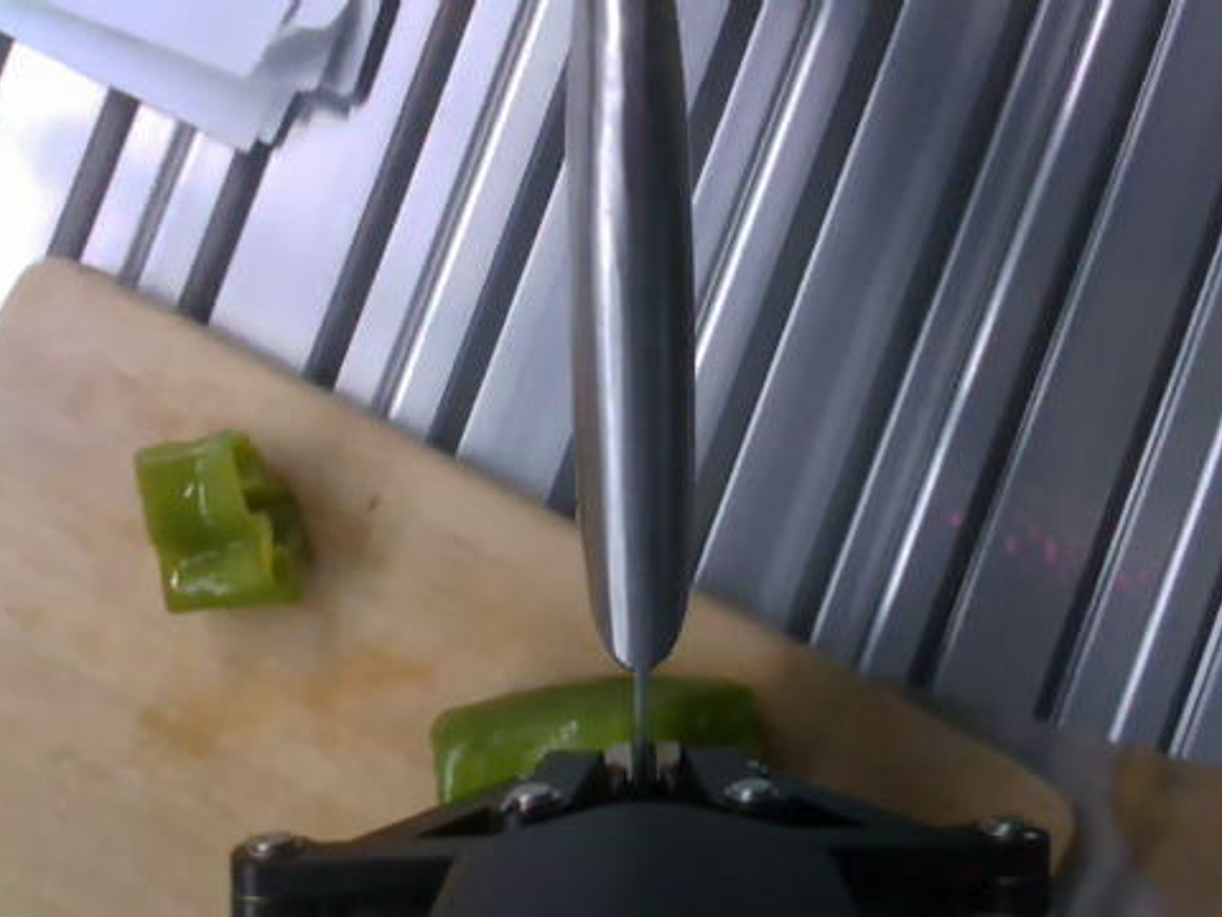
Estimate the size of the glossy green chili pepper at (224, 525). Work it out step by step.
Real size ≈ 4.3 cm
Endpoints: (207, 440), (240, 605)
Size in pixels = sqrt((240 - 207)^2 + (605 - 440)^2) = 168 px
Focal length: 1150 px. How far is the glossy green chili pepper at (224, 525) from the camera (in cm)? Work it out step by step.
Depth = focal length * real size / size in pixels = 1150 * 4.3 / 168 = 29.4 cm
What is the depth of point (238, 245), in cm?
33.5
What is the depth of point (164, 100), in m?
0.331
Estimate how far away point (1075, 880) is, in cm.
34.5
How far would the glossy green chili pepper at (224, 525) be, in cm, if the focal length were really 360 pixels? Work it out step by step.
Depth = focal length * real size / size in pixels = 360 * 4.3 / 168 = 9.2 cm
